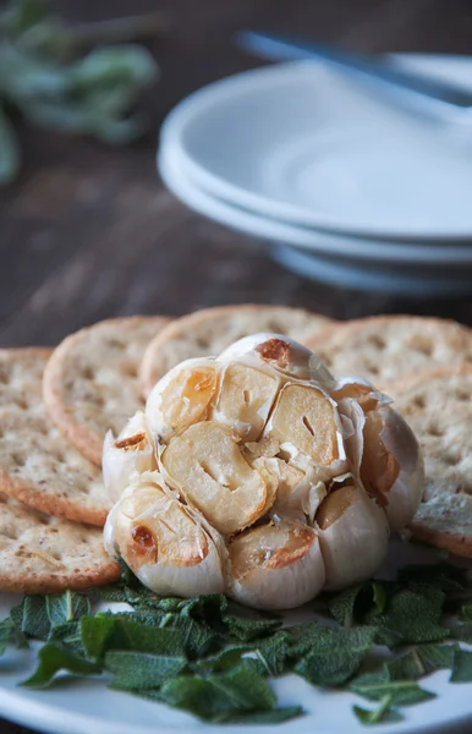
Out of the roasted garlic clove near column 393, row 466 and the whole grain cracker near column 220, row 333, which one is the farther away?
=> The farther one is the whole grain cracker.
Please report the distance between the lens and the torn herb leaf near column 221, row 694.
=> Close to 27.6 centimeters.
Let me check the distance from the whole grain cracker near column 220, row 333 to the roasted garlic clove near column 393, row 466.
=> Estimated: 9.4 centimeters.
